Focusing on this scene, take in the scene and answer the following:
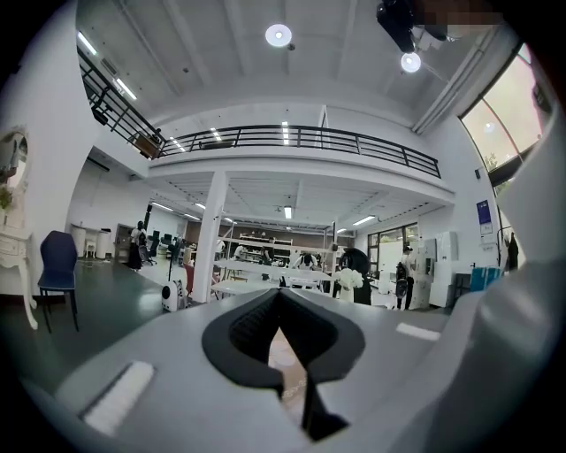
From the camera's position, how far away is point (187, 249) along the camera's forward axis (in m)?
4.981

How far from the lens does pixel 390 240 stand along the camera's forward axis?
4801 mm

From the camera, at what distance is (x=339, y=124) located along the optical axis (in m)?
2.765

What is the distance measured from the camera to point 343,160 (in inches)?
80.29

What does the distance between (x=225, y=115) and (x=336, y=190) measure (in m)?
5.657

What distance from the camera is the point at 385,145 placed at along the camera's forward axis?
8.047ft

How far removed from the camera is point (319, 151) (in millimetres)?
2095

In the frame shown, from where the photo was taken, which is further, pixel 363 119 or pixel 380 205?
pixel 380 205

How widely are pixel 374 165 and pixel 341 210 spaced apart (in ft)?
7.975

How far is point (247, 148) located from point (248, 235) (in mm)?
5593

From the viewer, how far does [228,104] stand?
9.976 ft

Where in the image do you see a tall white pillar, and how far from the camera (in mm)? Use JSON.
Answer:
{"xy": [210, 234], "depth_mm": 2042}

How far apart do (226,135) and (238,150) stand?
102.2 cm

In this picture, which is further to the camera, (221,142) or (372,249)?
(372,249)

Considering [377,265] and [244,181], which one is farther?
[377,265]

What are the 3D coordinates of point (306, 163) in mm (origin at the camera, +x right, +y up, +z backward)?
(442, 1071, -2163)

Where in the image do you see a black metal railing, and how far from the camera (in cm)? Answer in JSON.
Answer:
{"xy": [292, 137], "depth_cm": 284.2}

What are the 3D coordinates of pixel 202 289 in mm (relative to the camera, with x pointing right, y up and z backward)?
(-1257, -1043, -1874)

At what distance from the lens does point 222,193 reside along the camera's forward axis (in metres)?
2.266
